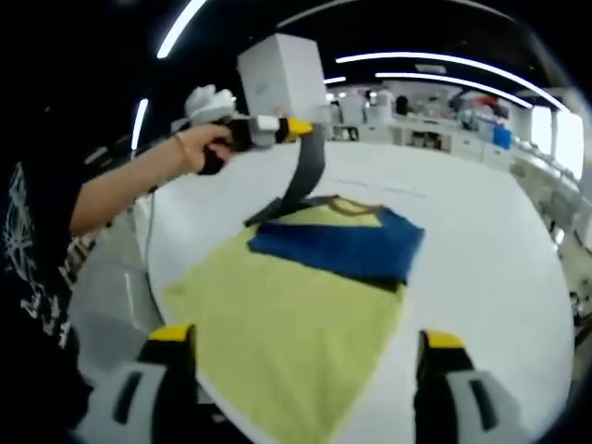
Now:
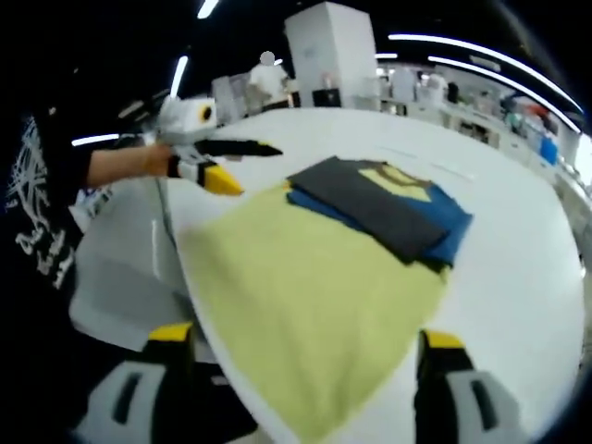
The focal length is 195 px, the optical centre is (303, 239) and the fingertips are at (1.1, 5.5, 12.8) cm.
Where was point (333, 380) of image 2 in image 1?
[312, 397]
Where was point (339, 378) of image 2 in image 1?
[317, 396]
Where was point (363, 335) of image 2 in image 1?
[331, 358]
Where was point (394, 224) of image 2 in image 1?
[347, 253]
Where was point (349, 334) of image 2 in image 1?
[318, 357]
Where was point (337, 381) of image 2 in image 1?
[315, 398]
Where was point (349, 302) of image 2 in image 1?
[314, 331]
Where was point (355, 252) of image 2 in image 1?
[314, 286]
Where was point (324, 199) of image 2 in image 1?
[281, 242]
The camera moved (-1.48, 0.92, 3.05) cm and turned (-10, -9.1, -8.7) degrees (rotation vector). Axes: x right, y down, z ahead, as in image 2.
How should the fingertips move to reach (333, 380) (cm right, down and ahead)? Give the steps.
In image 1: (312, 397)
Lens distortion: too large to triangulate
Depth ≈ 14.0 cm
Right of the camera ≈ 2.7 cm
Down from the camera ≈ 12.7 cm
Offset = (right, down, depth) - fingertips = (2.7, 12.7, 14.0) - (1.1, 5.5, 12.8) = (1.6, 7.2, 1.2) cm
Between the fingers? no
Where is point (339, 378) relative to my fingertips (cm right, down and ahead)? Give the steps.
In image 1: (317, 396)
Lens distortion: too large to triangulate
Depth ≈ 14.0 cm
Right of the camera ≈ 3.2 cm
Down from the camera ≈ 12.5 cm
Offset = (right, down, depth) - fingertips = (3.2, 12.5, 14.0) - (1.1, 5.5, 12.8) = (2.1, 7.0, 1.2) cm
Between the fingers? no
